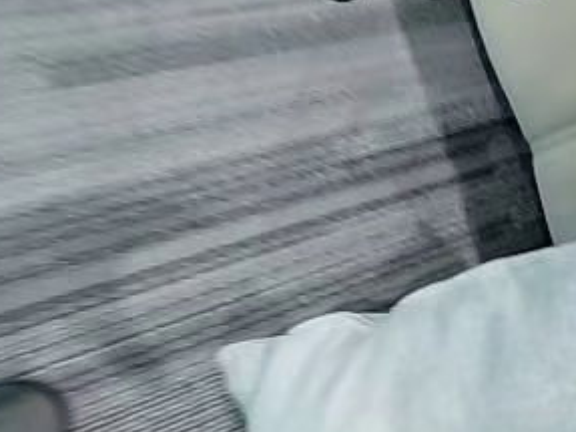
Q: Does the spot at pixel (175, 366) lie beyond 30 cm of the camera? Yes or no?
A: Yes.
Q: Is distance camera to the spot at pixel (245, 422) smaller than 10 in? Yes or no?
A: No.
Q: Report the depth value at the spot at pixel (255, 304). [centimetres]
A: 53.4 cm.
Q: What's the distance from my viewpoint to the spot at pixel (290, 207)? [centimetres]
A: 55.3 cm.
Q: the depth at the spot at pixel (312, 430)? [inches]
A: 13.2 in.
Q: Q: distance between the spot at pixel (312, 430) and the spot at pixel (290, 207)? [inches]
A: 9.8 in.
